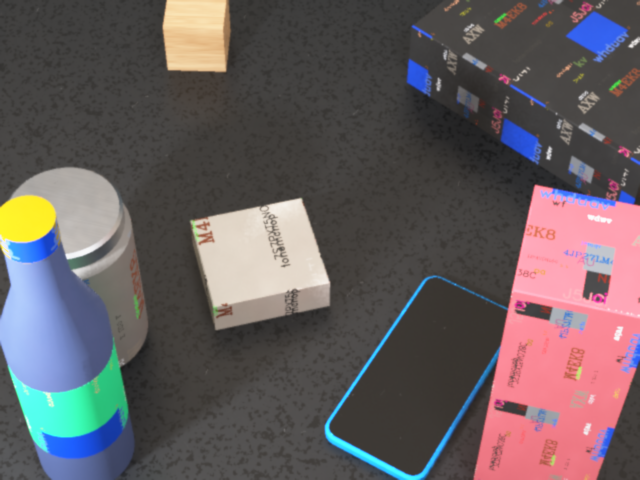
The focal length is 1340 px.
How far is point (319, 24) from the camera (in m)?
1.08
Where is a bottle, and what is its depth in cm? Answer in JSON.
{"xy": [61, 351], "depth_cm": 71.3}
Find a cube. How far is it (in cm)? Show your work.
Location: (197, 34)
Opposite edges: (164, 36), (229, 36)
Apparent span = 229 − 164 = 65 px
Actual span ≈ 5.1 cm
Depth = focal length × actual span ÷ apparent span = 1340 × 5.1 ÷ 65 = 105.1 cm
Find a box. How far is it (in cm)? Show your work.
Location: (260, 263)
Opposite edges: (201, 275), (318, 250)
Apparent span = √((318 − 201)² + (275 − 250)²) = 120 px
Actual span ≈ 8.1 cm
Depth = focal length × actual span ÷ apparent span = 1340 × 8.1 ÷ 120 = 90.5 cm
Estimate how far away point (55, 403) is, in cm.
74.6
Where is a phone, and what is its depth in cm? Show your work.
Location: (420, 380)
Opposite edges: (376, 349), (468, 405)
Apparent span = √((468 − 376)² + (405 − 349)²) = 108 px
Actual span ≈ 7.1 cm
Depth = focal length × actual span ÷ apparent span = 1340 × 7.1 ÷ 108 = 88.1 cm
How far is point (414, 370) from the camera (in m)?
0.87
